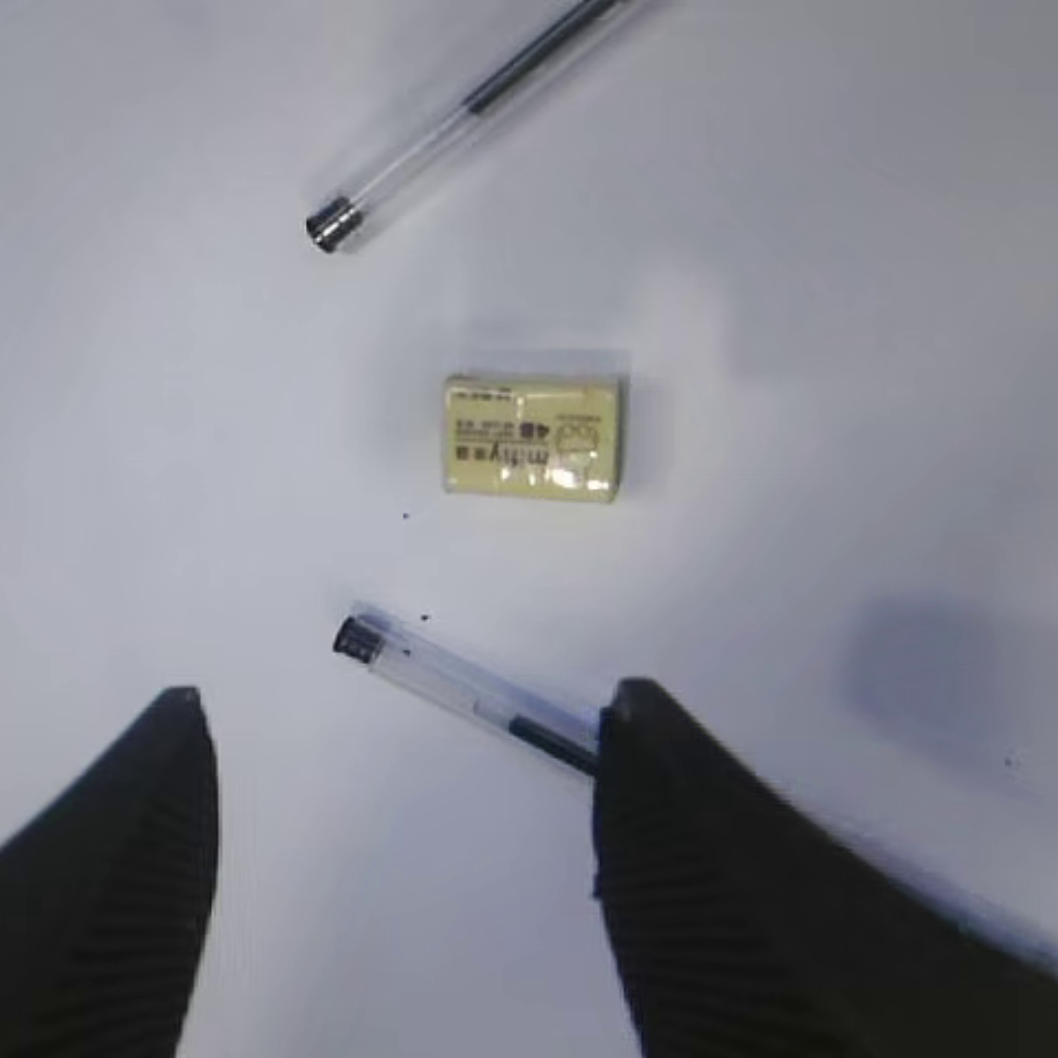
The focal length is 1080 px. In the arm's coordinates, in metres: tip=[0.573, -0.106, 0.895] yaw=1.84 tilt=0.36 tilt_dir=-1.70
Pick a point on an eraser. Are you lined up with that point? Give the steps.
Eraser: pixel (532, 435)
Going straight down, the gripper lands at: (539, 499)
Error right in the picture ≈ -0.002 m
Error up in the picture ≈ 0.012 m
Picture right, in the arm's axes = (cos(yaw), sin(yaw)) = (cos(1.84), sin(1.84)) = (-0.266, 0.964)
Picture up, in the arm's axes = (-sin(yaw), cos(yaw)) = (-0.964, -0.266)
Move = error right × picture right + error up × picture up = -0.002 × (-0.266, 0.964) + 0.012 × (-0.964, -0.266) = (-0.011, -0.005) m
New position = tip + move = (0.573, -0.106) + (-0.011, -0.005) = (0.562, -0.111) m
Distance to move = √((-0.011)² + (-0.005)²) = 0.012 m
Lined up (within 0.02 m)? 0.012 < 0.02, so yes
